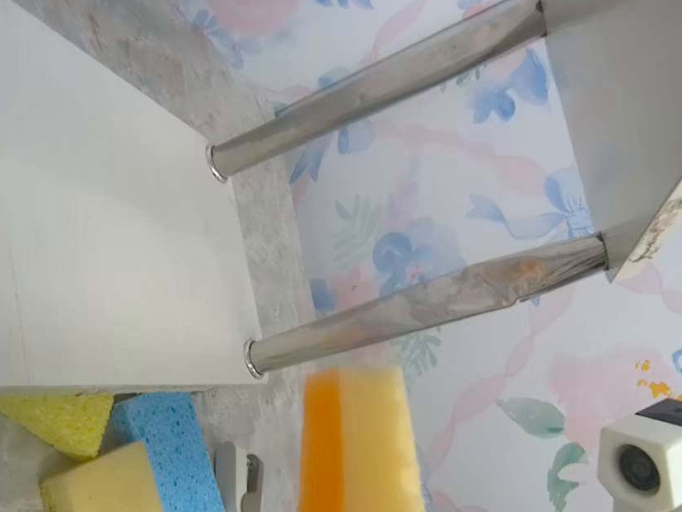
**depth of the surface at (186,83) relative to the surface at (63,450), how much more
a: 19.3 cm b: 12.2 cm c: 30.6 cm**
c: 30.6 cm

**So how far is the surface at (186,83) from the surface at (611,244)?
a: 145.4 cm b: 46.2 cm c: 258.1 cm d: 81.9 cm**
b: 46.2 cm

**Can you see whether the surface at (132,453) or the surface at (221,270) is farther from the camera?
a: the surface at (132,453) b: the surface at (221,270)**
b: the surface at (221,270)

